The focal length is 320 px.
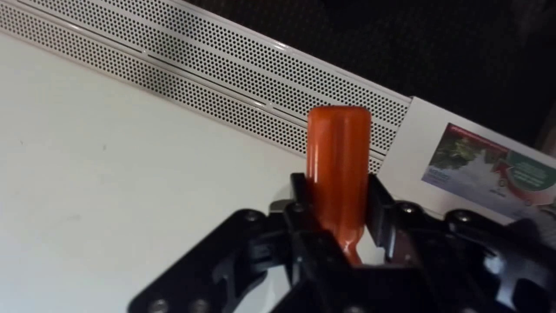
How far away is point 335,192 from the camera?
14.8 cm

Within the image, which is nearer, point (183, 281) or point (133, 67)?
point (183, 281)

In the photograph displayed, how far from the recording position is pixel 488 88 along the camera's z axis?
373 mm

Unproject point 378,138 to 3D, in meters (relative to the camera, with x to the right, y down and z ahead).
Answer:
(0.115, -0.022, 0.366)

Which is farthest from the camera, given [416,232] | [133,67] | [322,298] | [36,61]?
[133,67]

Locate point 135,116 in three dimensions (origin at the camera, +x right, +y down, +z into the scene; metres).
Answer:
(-0.089, -0.026, 0.199)

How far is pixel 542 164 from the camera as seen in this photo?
37.1cm

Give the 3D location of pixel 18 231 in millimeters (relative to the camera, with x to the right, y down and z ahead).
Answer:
(-169, 48, 207)

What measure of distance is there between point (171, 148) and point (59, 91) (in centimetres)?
7.6

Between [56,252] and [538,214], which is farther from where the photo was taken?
[538,214]

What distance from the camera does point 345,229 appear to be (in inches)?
5.92

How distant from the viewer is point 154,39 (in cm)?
35.4

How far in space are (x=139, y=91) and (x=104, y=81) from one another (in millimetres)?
22

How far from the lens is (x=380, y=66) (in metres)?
0.364

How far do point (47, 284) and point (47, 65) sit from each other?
0.142 metres

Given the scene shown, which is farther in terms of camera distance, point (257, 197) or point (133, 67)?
point (133, 67)

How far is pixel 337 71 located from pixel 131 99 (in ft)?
0.764

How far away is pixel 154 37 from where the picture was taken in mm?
353

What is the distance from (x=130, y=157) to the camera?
0.202 meters

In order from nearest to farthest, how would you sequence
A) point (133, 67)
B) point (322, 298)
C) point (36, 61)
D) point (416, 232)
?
point (322, 298) < point (416, 232) < point (36, 61) < point (133, 67)

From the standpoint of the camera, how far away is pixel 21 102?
19.8cm

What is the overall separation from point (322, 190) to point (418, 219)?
44 millimetres

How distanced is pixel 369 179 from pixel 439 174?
0.256 metres
